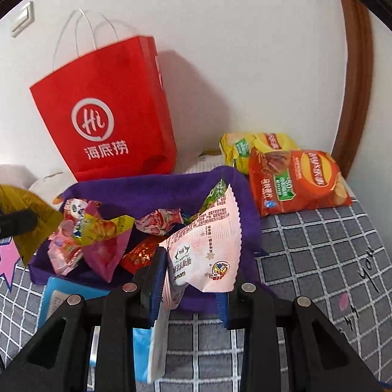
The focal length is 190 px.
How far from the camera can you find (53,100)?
0.721ft

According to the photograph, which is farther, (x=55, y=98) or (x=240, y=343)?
(x=55, y=98)

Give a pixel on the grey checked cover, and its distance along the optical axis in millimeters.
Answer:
(322, 250), 219 millimeters

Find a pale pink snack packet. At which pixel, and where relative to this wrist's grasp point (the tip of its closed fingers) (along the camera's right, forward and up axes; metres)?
(209, 247), offset (0.010, -0.041, 0.018)

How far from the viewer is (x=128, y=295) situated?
0.226 feet

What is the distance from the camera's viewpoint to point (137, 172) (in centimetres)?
34.3

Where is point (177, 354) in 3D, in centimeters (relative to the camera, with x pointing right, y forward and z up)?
(-1.9, 14.9, -17.5)

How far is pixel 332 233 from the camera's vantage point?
0.769ft

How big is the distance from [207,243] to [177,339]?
15.9 centimetres

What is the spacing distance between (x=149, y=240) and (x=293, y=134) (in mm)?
426

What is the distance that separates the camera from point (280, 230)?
0.252m

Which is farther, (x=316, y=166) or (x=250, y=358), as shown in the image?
(x=316, y=166)

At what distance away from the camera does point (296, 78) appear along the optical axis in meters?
0.316

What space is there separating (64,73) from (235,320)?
1.182ft

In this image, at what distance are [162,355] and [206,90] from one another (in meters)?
0.447

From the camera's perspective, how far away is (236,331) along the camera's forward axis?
0.164m

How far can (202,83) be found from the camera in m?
0.339

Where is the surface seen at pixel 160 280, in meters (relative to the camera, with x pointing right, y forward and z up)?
(-0.018, 0.086, -0.042)

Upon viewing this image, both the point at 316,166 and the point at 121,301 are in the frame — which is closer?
the point at 121,301
